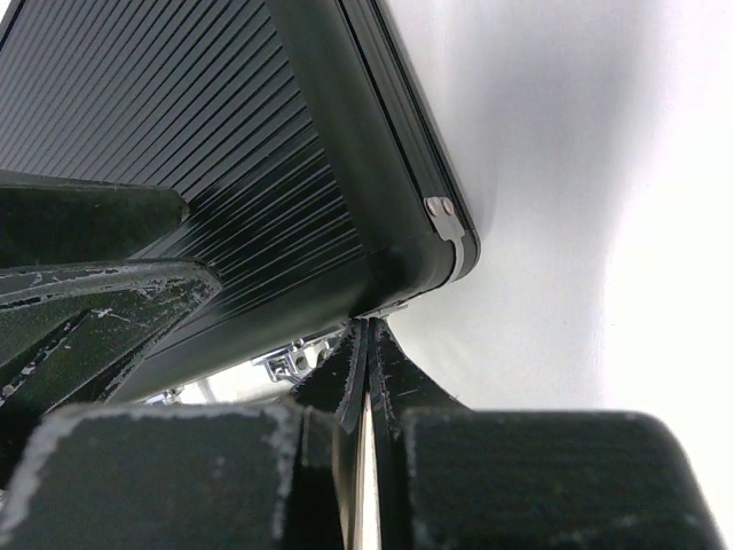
Is pixel (325, 173) in excess of 6 centimetres from the lens? yes
please estimate depth for pixel (207, 392)
A rough figure will do. Say it as you would aloud. twenty-eight centimetres
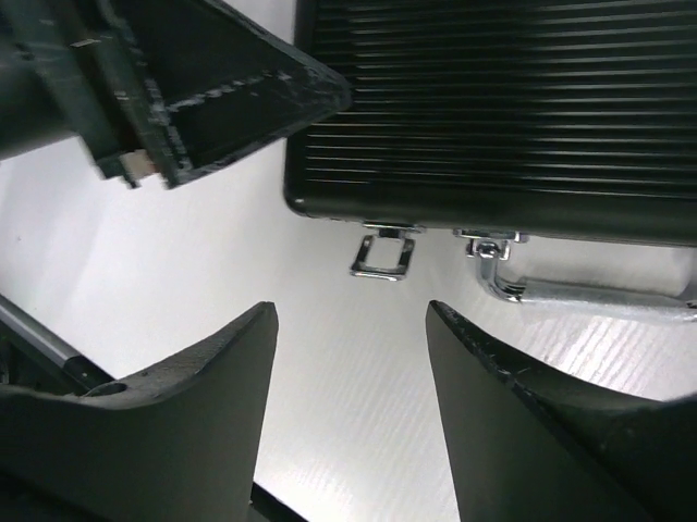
Is pixel (347, 72) in excess of 40 centimetres from the lens? no
please estimate depth for pixel (269, 276)
A rough figure will do. Say it as you would aloud. twenty-seven centimetres
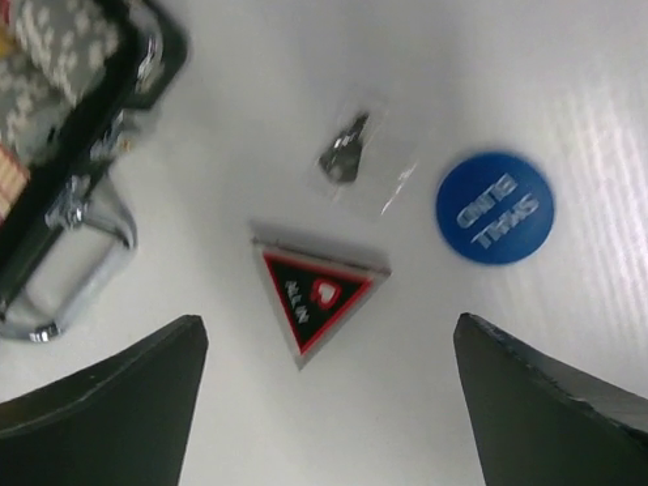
Is pixel (571, 247) in excess of 10 centimetres from the lens? yes
please estimate depth for pixel (250, 38)
A rough figure will do. Say it as you would aloud. twenty-three centimetres
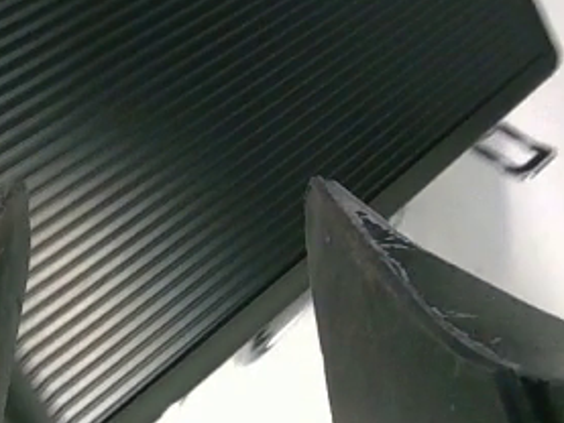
Is pixel (23, 165) in excess of 10 centimetres from the lens? yes
please estimate depth for pixel (483, 301)
A rough figure will do. Say it as you would aloud. nine centimetres
